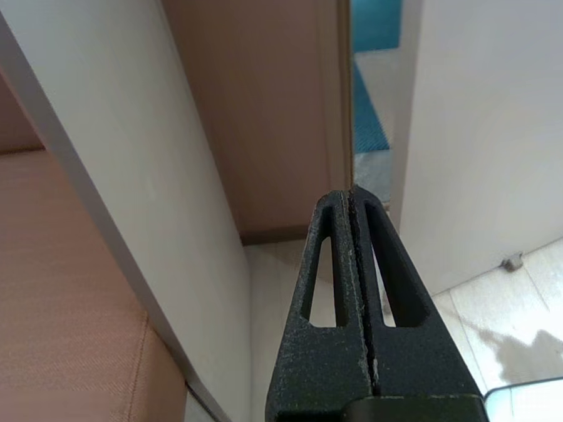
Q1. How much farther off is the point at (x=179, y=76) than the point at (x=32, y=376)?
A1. Approx. 24.0 cm.

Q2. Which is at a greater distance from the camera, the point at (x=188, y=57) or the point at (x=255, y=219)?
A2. The point at (x=255, y=219).

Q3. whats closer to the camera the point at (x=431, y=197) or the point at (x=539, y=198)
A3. The point at (x=431, y=197).

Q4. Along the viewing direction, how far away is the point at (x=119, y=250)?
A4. Approx. 40.3 cm.

